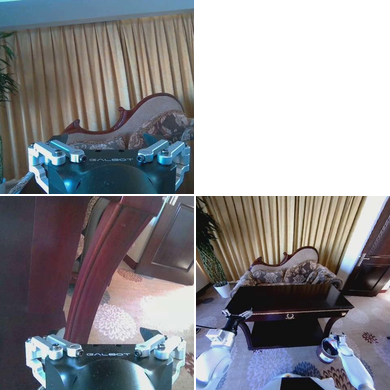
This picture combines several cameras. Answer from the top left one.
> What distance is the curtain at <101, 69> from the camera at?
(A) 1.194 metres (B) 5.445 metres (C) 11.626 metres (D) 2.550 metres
(D)
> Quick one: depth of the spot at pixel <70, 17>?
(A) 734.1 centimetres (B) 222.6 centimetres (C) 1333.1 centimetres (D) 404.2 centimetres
(B)
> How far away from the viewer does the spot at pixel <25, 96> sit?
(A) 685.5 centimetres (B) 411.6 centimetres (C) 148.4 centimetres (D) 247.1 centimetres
(D)
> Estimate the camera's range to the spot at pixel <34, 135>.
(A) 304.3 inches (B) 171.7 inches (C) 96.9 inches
(C)
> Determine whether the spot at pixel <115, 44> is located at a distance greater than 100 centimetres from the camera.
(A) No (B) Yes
(B)
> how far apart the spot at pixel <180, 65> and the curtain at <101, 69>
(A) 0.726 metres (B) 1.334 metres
(B)
